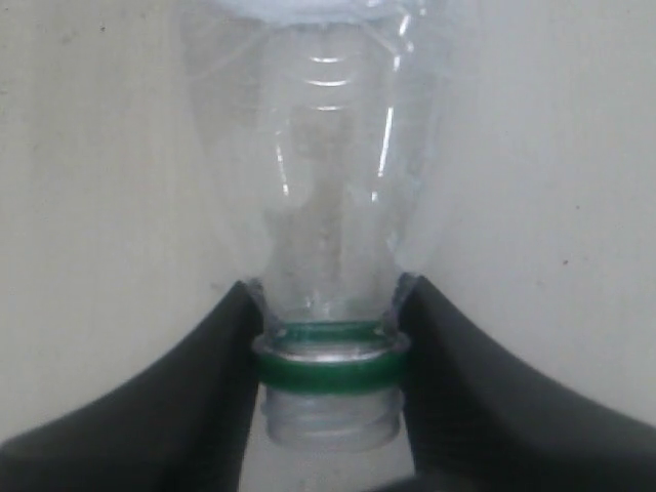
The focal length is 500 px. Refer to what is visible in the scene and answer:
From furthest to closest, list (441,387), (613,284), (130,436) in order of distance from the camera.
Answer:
(613,284)
(441,387)
(130,436)

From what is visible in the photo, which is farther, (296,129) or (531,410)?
(296,129)

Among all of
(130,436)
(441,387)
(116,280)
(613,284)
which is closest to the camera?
(130,436)

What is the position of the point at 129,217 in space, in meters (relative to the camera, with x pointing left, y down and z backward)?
(0.057, -0.002, -0.147)

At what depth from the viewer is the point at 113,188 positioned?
0.149 m

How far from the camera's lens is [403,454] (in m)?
0.129

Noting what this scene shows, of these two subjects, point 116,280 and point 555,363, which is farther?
point 116,280

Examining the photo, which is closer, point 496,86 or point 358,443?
point 358,443

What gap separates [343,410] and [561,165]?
8.2 centimetres

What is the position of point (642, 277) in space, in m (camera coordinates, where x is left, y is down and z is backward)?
(-0.077, 0.013, -0.125)

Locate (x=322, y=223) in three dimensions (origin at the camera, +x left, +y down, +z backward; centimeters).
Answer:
(0.1, 0.0, -13.3)

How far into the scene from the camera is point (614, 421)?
6.5cm

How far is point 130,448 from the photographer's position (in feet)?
0.200

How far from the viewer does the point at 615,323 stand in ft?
0.409

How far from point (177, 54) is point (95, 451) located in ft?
0.388

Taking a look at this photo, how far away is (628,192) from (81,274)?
0.150 metres

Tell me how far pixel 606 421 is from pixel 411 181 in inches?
3.12

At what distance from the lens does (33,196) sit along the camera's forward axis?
153mm

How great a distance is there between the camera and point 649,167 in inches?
4.98

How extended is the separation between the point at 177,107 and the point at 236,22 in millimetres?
29

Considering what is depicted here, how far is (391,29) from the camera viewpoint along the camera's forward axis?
13.6 centimetres

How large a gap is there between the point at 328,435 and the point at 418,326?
0.029 meters

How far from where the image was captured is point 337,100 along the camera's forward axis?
0.137 meters
